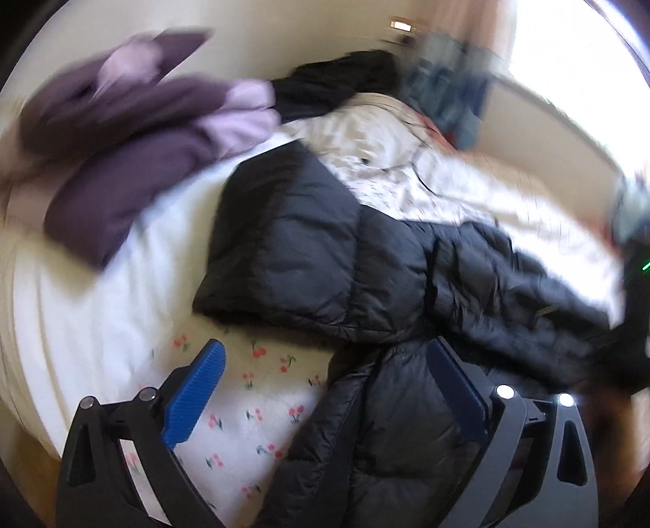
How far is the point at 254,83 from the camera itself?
263 mm

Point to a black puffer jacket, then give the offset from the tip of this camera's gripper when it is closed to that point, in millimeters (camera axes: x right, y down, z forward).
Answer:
(325,243), offset (0, -58, 73)

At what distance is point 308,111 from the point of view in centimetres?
55.7

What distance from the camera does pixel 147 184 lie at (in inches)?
6.60

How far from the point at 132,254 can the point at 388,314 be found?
9.08 inches

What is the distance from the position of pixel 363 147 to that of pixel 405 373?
565 mm

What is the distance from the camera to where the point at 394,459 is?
0.129m

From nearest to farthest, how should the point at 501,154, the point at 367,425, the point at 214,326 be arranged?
1. the point at 367,425
2. the point at 214,326
3. the point at 501,154

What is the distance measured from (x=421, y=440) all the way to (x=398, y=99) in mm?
1013

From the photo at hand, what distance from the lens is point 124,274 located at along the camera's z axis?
160 mm

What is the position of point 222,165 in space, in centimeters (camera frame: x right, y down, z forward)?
(-13.0, -13.5, 27.4)

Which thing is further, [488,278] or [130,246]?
[488,278]

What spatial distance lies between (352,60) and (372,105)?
0.245m

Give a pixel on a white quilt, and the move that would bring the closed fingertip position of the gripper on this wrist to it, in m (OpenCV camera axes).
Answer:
(406, 162), offset (0.225, -0.343, 0.497)

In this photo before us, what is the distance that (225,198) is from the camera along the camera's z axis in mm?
221

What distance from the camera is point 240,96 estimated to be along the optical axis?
23.0 centimetres

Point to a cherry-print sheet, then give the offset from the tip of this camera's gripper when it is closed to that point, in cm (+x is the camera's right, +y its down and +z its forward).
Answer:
(252, 406), offset (-5.7, 7.0, 4.0)

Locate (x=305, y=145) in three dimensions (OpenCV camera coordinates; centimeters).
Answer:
(-2.0, -12.5, 22.5)

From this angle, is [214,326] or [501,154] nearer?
[214,326]

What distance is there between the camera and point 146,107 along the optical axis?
0.137 m
